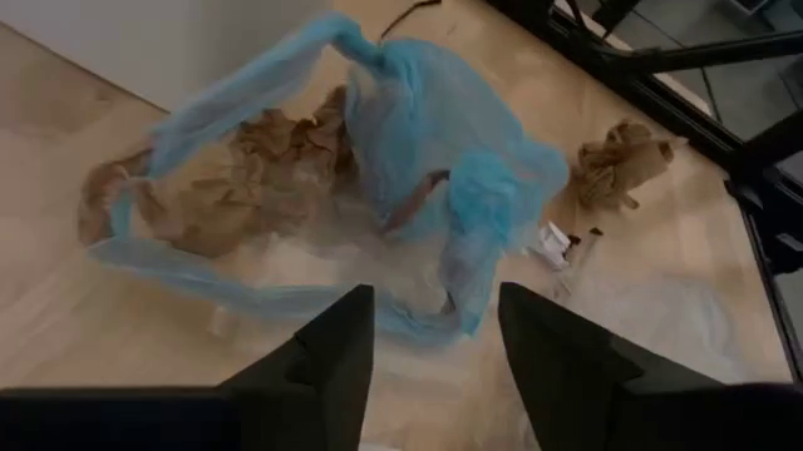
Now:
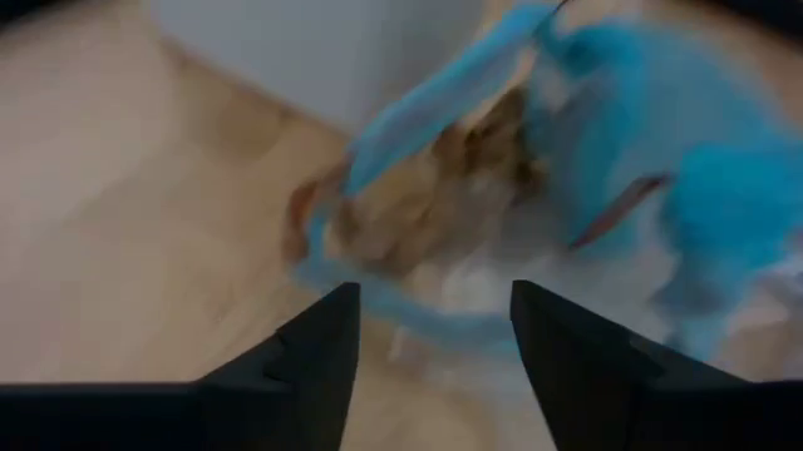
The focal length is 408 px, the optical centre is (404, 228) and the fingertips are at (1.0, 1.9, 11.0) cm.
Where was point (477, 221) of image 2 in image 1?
[300, 205]
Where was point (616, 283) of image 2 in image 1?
[416, 261]
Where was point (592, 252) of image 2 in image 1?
[398, 235]
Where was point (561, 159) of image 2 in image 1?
[367, 155]
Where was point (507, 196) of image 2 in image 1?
[327, 184]
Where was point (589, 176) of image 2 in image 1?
[388, 170]
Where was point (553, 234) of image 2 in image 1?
[368, 219]
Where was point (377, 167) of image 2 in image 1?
[176, 153]
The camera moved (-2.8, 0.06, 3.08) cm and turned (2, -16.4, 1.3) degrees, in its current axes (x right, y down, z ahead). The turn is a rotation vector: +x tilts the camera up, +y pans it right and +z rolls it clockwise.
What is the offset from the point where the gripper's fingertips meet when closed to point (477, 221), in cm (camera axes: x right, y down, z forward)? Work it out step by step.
Same point in image 1: (300, 205)
Lens distortion: small
Without the rotation = (300, 205) rotated by (-2, 16.4, -1.3) degrees = (419, 221)
Parallax in x = 419 − 477 = -58 px
Pixels from centre = 419 − 404 = 15 px
Depth = (focal length × move right − pixels from centre × move ahead) / parallax = (408 × (-2.8) − 15 × 3.08) / (-58) = (-1142.4 − 46.2) / (-58) = -1188.6 / (-58) = 20.5 cm
Right of the camera = (x − centre x) × depth / focal length = (477 − 404) × 20.5 / 408 = 3.7 cm
Down from the camera = (y − centre y) × depth / focal length = (221 − 228) × 20.5 / 408 = -0.4 cm
From the fingertips = (right, down, depth) − fingertips = (3.7, -0.4, 20.5) − (1.0, 1.9, 11.0) = (2.7, -2.3, 9.5) cm
Between the fingers? no
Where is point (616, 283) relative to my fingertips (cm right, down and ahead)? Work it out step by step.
Same point in image 1: (416, 261)
Lens distortion: small
Without the rotation = (416, 261) rotated by (-2, 16.4, -1.3) degrees = (538, 276)
Parallax in x = 538 − 616 = -78 px
Pixels from centre = 538 − 404 = 134 px
Depth = (focal length × move right − pixels from centre × move ahead) / parallax = (408 × (-2.8) − 134 × 3.08) / (-78) = (-1142.4 − 412.72) / (-78) = -1555.12 / (-78) = 19.9 cm
Right of the camera ≈ 10.5 cm
Down from the camera ≈ 2.7 cm
From the fingertips = (right, down, depth) − fingertips = (10.5, 2.7, 19.9) − (1.0, 1.9, 11.0) = (9.5, 0.8, 8.9) cm
Between the fingers? no
